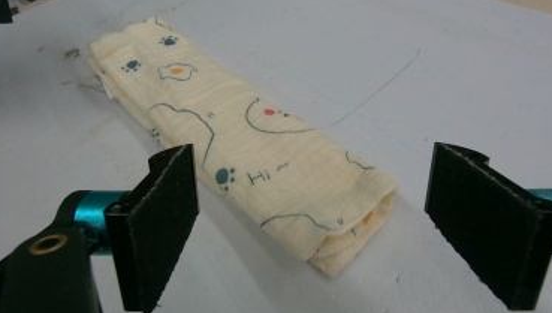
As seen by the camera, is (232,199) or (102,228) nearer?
(102,228)

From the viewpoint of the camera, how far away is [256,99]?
239mm

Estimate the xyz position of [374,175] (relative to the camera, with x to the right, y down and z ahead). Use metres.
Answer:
(0.055, 0.011, 0.181)

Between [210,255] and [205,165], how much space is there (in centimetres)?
5.5

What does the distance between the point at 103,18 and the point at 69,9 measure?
0.076m

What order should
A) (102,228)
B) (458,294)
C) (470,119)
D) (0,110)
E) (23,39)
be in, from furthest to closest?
(23,39), (0,110), (470,119), (458,294), (102,228)

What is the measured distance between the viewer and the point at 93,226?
0.071m

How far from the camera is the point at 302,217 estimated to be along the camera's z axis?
0.166m

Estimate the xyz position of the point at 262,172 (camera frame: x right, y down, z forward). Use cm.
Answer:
(-0.8, 1.0, 19.5)

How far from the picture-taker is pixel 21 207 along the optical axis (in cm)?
23.9

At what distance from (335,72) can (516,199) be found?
222 millimetres

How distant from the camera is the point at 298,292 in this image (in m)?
0.174

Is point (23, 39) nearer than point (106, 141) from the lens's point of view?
No

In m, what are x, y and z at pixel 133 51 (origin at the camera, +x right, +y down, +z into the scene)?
(-0.128, -0.094, 0.291)

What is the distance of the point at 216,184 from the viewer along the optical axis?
20.4 cm

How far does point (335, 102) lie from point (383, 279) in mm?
137

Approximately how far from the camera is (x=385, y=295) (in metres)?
0.167

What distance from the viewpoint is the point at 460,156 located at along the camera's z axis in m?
0.088

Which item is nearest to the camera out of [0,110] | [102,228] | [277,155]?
[102,228]

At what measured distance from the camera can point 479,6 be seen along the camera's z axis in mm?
303

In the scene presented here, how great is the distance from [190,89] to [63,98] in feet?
0.500

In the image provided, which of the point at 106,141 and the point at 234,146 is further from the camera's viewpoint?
the point at 106,141

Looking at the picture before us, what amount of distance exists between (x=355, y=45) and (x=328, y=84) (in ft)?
0.187
